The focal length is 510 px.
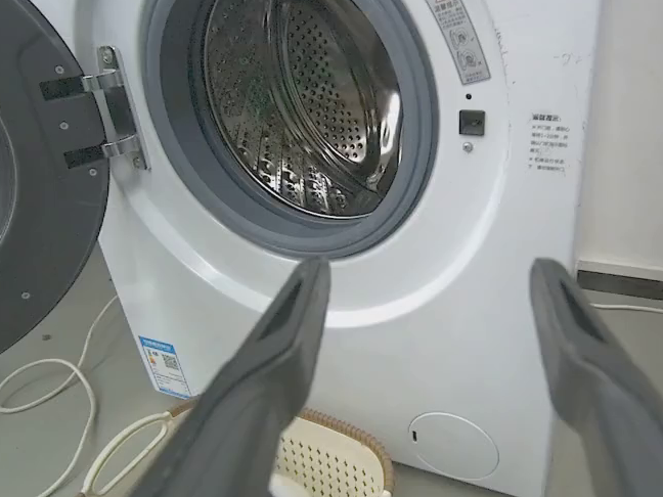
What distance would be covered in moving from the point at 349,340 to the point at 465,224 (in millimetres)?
206

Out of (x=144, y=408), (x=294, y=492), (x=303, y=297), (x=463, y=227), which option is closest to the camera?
(x=303, y=297)

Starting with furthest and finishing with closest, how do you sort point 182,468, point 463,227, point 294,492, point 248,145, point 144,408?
point 144,408 > point 248,145 > point 294,492 > point 463,227 > point 182,468

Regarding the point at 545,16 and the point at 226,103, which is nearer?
the point at 545,16

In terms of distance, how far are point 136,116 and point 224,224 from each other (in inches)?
6.10

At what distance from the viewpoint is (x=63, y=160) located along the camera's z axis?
578 mm

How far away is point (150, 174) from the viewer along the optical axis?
643 millimetres

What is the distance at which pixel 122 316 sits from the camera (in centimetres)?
112.0

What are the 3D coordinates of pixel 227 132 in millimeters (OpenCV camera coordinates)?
(-130, -149, 667)

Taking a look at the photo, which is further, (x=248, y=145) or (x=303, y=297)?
(x=248, y=145)

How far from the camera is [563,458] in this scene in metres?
0.643

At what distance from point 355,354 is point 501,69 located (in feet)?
1.161

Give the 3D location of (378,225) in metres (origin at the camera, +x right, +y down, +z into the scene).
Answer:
(0.048, -0.024, 0.511)

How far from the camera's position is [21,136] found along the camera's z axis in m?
0.546

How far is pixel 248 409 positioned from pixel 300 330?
0.018m

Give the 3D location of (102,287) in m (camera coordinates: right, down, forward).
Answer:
(-0.517, 0.089, 1.242)

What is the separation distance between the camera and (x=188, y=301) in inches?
27.28

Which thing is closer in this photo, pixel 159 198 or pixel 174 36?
pixel 174 36

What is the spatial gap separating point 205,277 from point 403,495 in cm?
37.7

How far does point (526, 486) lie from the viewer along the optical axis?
22.23 inches

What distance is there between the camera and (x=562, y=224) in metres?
0.397

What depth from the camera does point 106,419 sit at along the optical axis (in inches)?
33.36

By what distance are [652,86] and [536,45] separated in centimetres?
56.7
